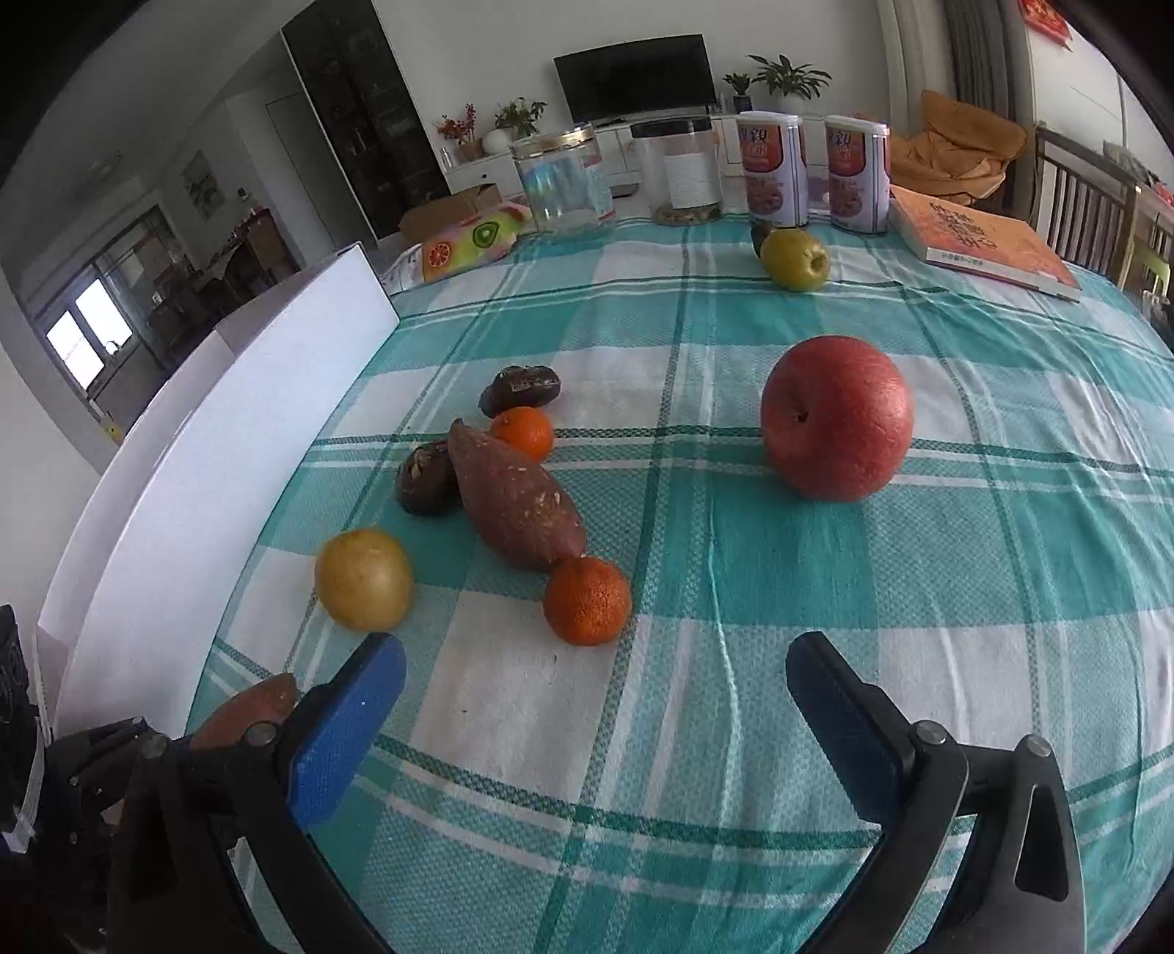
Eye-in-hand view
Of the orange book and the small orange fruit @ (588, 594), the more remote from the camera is the orange book.
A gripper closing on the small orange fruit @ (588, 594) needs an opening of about 3.1 cm.
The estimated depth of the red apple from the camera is 13.9 cm.
